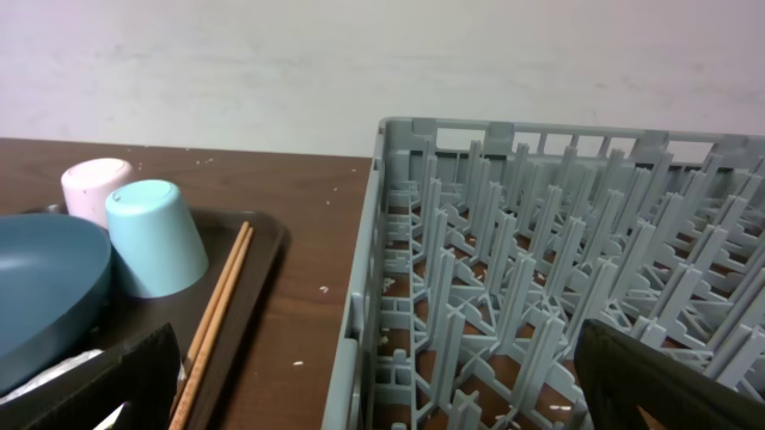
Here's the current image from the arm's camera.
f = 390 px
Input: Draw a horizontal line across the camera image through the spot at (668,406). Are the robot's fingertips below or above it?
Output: above
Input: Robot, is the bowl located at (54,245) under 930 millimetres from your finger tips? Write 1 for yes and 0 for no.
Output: 1
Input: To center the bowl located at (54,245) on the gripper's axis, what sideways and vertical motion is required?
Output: 291 millimetres left; 97 millimetres down
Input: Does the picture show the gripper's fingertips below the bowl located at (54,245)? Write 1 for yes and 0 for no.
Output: 1
